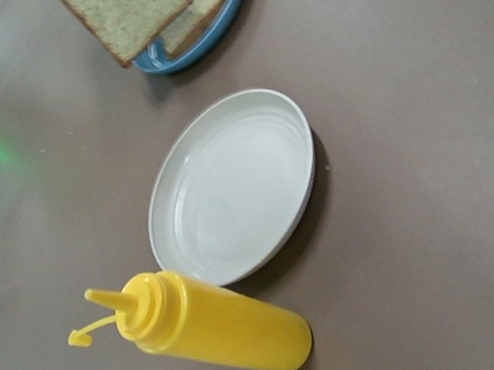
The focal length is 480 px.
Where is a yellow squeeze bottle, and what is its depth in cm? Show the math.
Location: (171, 313)
Edges: (188, 358), (198, 281)
Apparent size = sqrt((198 - 188)^2 + (358 - 281)^2) = 78 px
Actual size ≈ 4.5 cm
Depth = focal length * actual size / apparent size = 480 * 4.5 / 78 = 27.7 cm
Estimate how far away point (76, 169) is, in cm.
67.5
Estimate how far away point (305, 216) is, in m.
0.407
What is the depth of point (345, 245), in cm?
37.4
